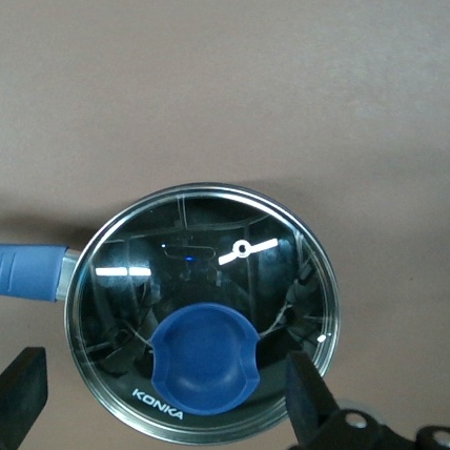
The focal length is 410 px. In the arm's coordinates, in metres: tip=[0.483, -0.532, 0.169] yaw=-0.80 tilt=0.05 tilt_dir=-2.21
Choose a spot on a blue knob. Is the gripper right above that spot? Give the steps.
Blue knob: at (204, 344)
Spot straight below the gripper: (171, 331)
Error right in the picture ~ 0.017 m
Error up in the picture ~ -0.008 m
Picture right, in the arm's axes = (cos(yaw), sin(yaw)) = (cos(-0.80), sin(-0.80)) = (0.697, -0.717)
Picture up, in the arm's axes = (-sin(yaw), cos(yaw)) = (0.717, 0.697)
Move = error right * picture right + error up * picture up = 0.017 * (0.697, -0.717) + (-0.008) * (0.717, 0.697) = (0.006, -0.018) m
Target = tip + move = (0.483, -0.532) + (0.006, -0.018) = (0.489, -0.550) m
Distance to move = sqrt(0.006**2 + (-0.018)**2) = 0.019 m
Lined up (within 0.02 m)? 0.019 < 0.02, so yes
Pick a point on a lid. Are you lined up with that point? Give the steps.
Lid: at (195, 244)
Spot straight below the gripper: (171, 331)
Error right in the picture ~ 0.014 m
Error up in the picture ~ 0.033 m
Picture right, in the arm's axes = (cos(yaw), sin(yaw)) = (cos(-0.80), sin(-0.80)) = (0.697, -0.717)
Picture up, in the arm's axes = (-sin(yaw), cos(yaw)) = (0.717, 0.697)
Move = error right * picture right + error up * picture up = 0.014 * (0.697, -0.717) + 0.033 * (0.717, 0.697) = (0.033, 0.013) m
Target = tip + move = (0.483, -0.532) + (0.033, 0.013) = (0.516, -0.519) m
Distance to move = sqrt(0.033**2 + 0.013**2) = 0.035 m
Lined up (within 0.02 m)? 0.035 >= 0.02, so no
